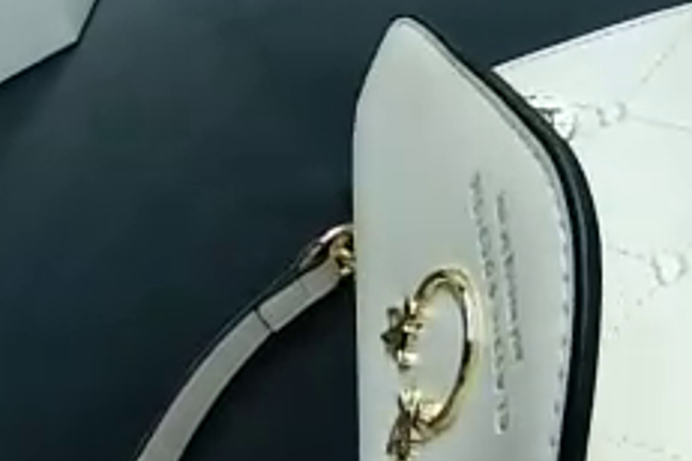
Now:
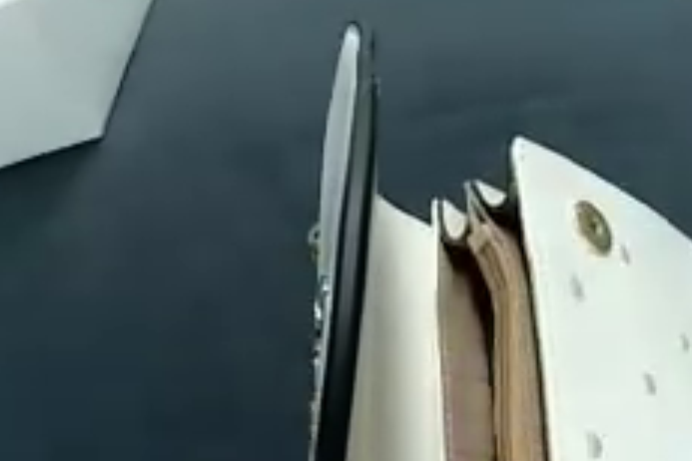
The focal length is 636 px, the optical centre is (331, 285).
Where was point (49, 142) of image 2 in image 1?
[22, 59]
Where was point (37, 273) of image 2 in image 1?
[0, 197]
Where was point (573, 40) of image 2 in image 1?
out of view
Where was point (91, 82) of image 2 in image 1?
out of view
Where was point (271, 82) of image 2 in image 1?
out of view
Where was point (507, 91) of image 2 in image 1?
out of view
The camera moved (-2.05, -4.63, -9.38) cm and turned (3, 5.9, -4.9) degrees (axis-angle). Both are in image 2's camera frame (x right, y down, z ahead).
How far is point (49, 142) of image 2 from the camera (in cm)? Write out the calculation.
In image 1: (22, 59)
Lens distortion: too large to triangulate
Estimated depth ≈ 49.3 cm
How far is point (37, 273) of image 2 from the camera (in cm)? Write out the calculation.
In image 1: (0, 197)
Lens distortion: too large to triangulate
Estimated depth ≈ 41.8 cm
